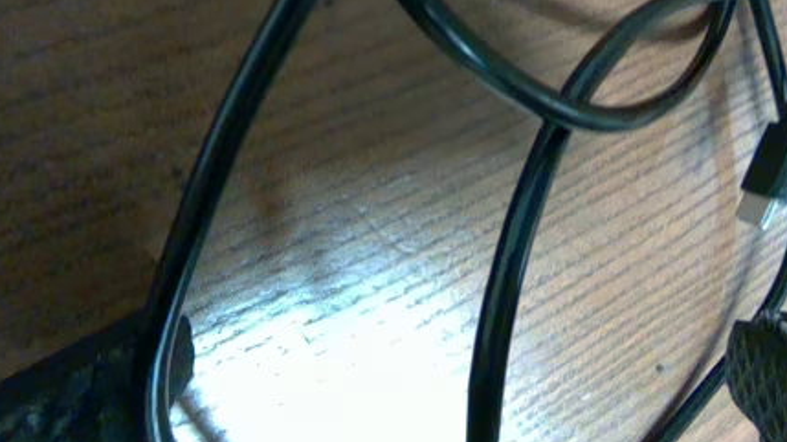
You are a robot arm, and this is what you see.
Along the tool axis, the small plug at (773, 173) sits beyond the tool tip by 5.8 cm.
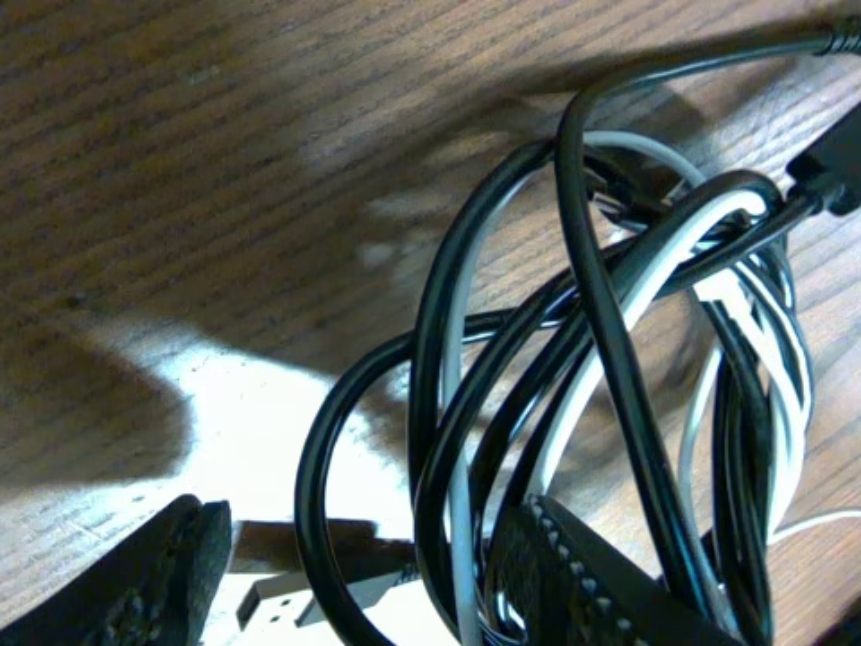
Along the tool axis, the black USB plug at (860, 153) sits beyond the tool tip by 4.4 cm.
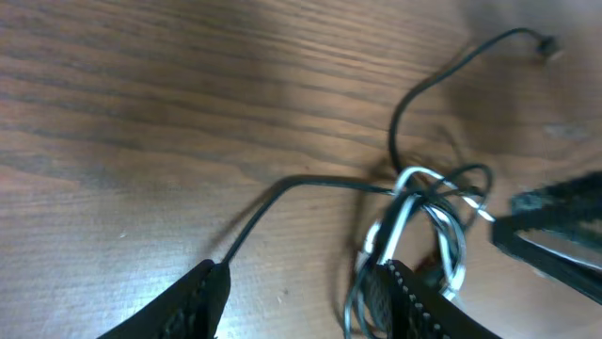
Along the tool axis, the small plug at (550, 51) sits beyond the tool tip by 26.9 cm.
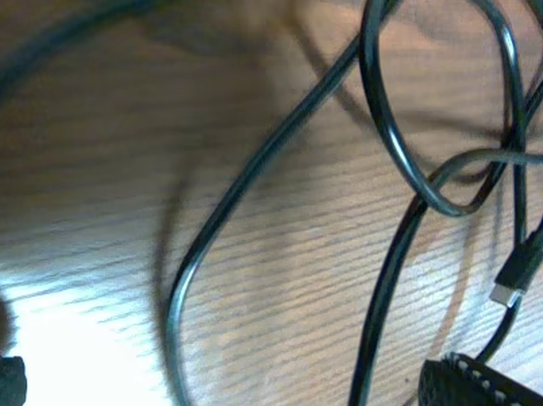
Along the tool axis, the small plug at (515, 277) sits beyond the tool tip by 6.8 cm.
